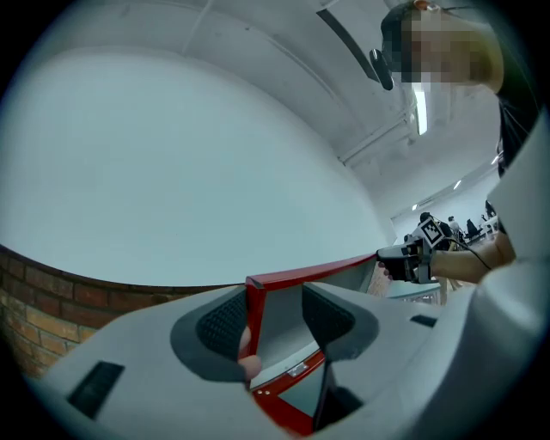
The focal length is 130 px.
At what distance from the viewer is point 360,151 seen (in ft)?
5.22

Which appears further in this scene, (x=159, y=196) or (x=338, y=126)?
(x=338, y=126)

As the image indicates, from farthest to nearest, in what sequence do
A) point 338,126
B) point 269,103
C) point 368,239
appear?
point 338,126 > point 368,239 > point 269,103

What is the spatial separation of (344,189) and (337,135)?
44.58 inches

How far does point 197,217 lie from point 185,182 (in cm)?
10.0

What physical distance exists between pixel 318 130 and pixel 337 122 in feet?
0.98

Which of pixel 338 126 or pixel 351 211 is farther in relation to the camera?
pixel 338 126

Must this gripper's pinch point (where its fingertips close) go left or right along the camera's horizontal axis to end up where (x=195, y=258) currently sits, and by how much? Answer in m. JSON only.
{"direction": "left", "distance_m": 0.172}

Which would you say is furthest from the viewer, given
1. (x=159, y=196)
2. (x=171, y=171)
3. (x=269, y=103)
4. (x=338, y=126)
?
(x=338, y=126)

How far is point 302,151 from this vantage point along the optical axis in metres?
0.84

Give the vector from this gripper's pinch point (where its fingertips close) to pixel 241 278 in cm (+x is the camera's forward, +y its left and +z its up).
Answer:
(16.9, 8.5, -8.2)

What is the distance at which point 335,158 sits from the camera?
1.56 m

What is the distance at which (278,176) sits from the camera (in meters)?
0.53

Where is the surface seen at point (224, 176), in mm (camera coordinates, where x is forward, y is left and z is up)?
(362, 151, 131)

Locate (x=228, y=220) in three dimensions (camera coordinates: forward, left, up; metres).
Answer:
(0.317, 0.119, 0.000)

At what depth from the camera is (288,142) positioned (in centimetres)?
77.0

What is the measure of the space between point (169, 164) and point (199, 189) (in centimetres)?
10.8

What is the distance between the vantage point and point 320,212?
25.47 inches

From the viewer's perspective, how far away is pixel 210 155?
356 mm

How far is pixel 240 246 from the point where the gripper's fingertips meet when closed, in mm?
222

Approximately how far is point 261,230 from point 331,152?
171.9 centimetres

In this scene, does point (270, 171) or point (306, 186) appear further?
point (306, 186)

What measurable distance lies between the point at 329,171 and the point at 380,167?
2.51 m

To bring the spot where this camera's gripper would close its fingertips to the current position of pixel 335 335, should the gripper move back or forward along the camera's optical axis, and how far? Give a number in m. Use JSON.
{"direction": "back", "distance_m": 0.045}

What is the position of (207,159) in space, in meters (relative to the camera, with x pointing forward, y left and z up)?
(0.343, 0.203, 0.184)

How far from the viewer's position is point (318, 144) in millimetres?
1267

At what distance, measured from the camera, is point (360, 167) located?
2.35 meters
